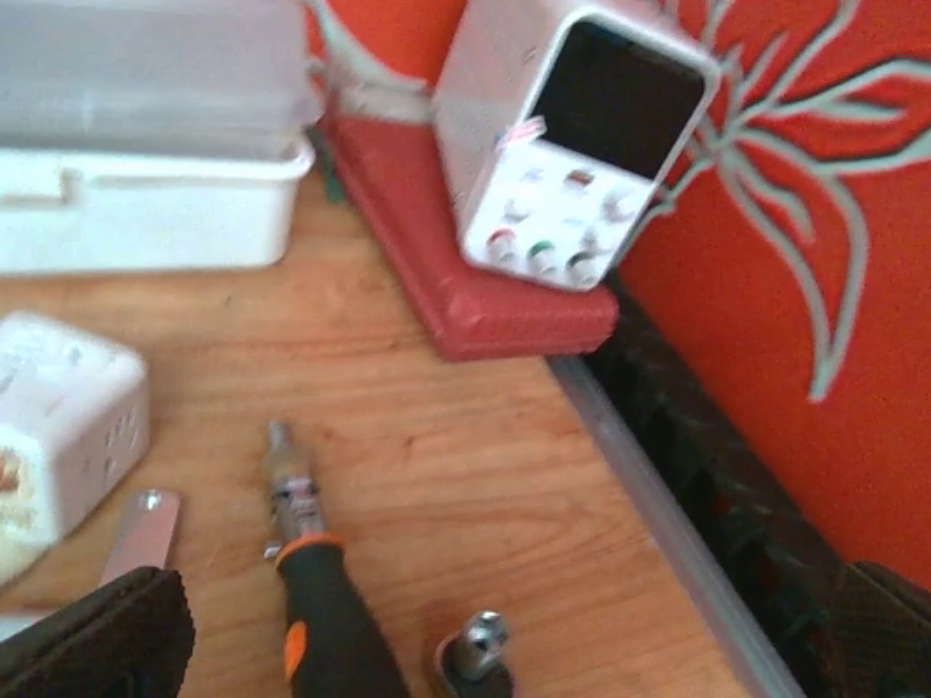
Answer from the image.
**What's the sideways correction so the jaws line up with the white power cube located at (x=46, y=396) (centimetres)?**
15.8 left

**What's the sideways correction so the jaws line up with the small white box located at (x=30, y=209) (centimetres)?**
22.7 left

**Forward gap along the gripper's axis between gripper tips and the small white box located at (x=30, y=209) (centimetres)? Digits only.**
23.9

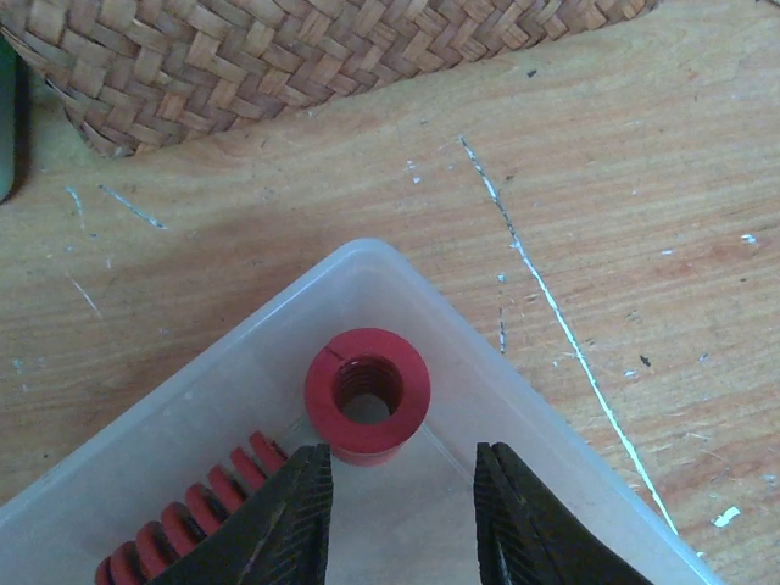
**What's the sideways correction so the jaws line up with the red spring (centimetres)?**
6.3 left

**What's the sideways correction so the jaws line up with the wicker basket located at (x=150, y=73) (centimetres)?**
8.5 left

**Forward gap along the gripper's axis between gripper tips and the translucent tray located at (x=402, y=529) (centimetres)? Digits only.**
3.1

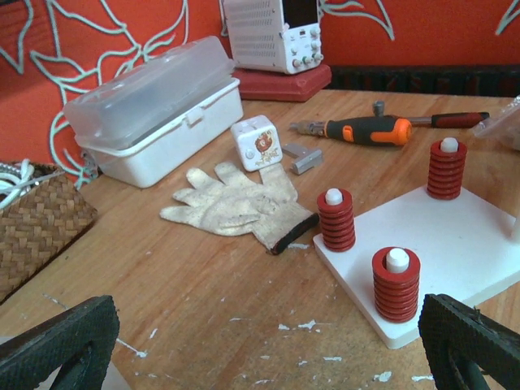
**What's the sideways correction so the jaws line up with the work glove (centimetres)?**
4.3 left

**What's the sideways correction so the jaws line up with the wicker basket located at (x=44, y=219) (centimetres)?**
26.7 left

**Forward gap along the gripper's axis between gripper tips and the wicker basket (centimetres)? Digits only.**
25.1

